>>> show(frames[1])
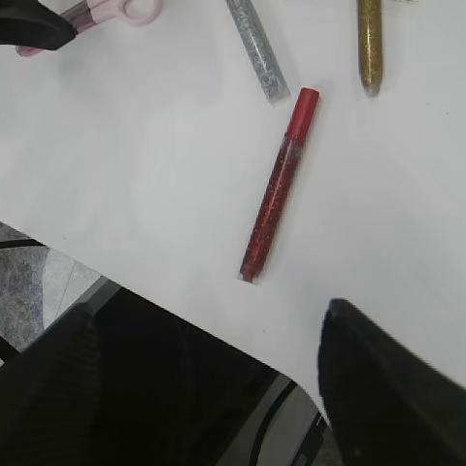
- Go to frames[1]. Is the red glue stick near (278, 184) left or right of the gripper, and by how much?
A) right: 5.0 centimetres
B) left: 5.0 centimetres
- A) right: 5.0 centimetres
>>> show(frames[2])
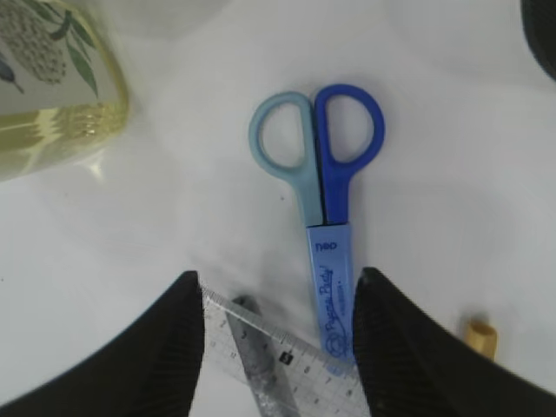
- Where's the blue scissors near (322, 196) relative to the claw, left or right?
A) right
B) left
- A) right
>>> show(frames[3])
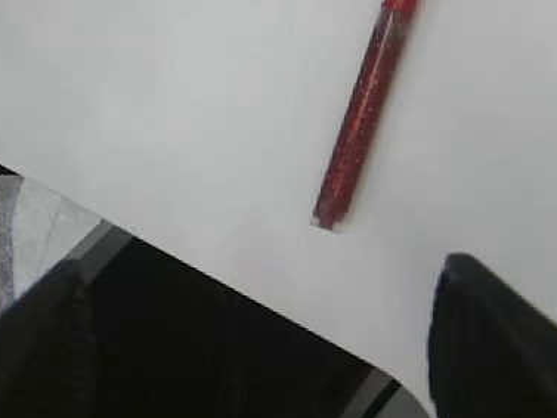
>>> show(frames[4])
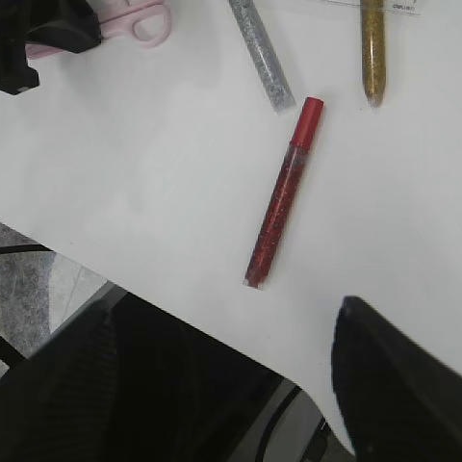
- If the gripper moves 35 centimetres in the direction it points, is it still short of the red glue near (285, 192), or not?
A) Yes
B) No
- B) No
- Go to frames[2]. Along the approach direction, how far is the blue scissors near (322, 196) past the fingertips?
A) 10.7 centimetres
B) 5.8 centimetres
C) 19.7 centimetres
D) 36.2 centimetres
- B) 5.8 centimetres
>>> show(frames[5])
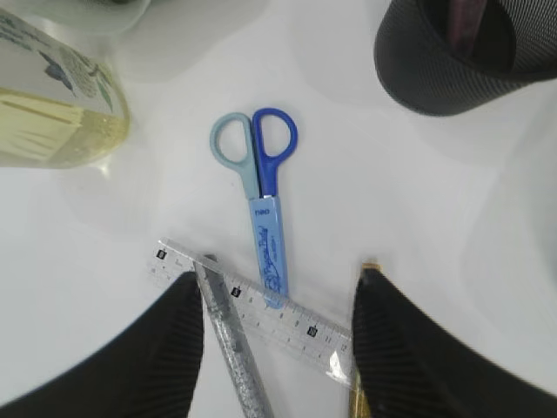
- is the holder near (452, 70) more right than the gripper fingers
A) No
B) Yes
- B) Yes
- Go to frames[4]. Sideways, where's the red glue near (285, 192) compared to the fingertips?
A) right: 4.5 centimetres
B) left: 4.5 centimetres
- A) right: 4.5 centimetres
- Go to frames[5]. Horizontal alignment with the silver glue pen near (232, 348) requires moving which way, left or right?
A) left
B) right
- A) left
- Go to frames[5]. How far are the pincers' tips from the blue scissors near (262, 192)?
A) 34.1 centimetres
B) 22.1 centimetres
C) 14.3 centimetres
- C) 14.3 centimetres
